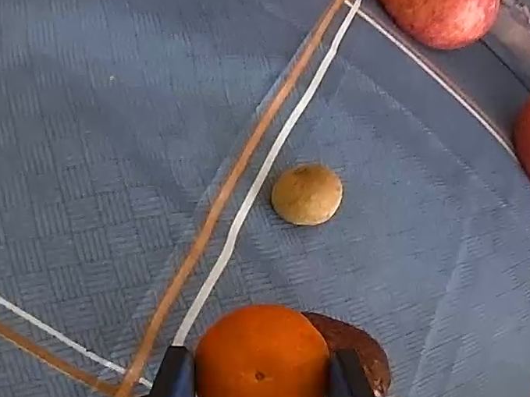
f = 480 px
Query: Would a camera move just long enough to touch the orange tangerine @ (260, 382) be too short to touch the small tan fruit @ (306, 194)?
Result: Yes.
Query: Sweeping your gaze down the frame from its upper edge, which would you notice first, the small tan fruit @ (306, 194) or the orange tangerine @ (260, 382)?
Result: The small tan fruit.
